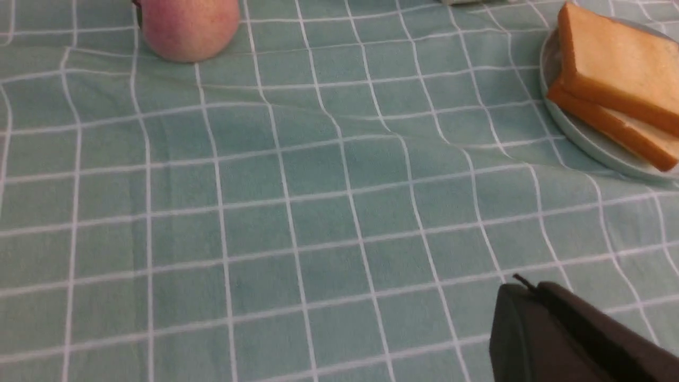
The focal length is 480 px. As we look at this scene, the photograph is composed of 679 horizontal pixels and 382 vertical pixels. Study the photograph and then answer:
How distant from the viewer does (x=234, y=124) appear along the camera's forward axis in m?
0.355

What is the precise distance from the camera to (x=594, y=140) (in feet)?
1.347

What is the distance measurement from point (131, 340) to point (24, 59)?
216 mm

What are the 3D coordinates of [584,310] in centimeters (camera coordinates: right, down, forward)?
(4.9, 2.3, 9.7)

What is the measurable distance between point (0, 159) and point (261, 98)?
7.29 inches

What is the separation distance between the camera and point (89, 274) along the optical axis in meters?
0.304

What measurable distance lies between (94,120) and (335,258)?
0.665 feet

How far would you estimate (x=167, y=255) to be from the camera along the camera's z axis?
12.49 inches

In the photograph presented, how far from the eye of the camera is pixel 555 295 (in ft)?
0.343

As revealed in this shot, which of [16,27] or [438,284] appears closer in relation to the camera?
[438,284]

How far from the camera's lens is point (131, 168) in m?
0.343

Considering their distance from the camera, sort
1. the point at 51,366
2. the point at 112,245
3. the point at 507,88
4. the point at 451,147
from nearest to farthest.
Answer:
the point at 51,366, the point at 112,245, the point at 451,147, the point at 507,88

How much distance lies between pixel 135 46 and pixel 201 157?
121 mm

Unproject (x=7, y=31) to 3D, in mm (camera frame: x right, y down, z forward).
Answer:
(-268, -133, 384)

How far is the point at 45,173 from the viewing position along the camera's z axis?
13.07 inches

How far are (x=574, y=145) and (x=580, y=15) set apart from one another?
12.6cm

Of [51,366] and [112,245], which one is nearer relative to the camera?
[51,366]

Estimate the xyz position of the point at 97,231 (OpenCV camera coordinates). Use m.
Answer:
(-0.162, 0.023, 0.318)

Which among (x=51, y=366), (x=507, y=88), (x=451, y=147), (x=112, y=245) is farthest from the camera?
(x=507, y=88)

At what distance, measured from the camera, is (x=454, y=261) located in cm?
34.5

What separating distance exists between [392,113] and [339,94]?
0.048 metres

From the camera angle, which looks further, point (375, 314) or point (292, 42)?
point (292, 42)

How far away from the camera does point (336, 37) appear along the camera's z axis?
43.3 centimetres
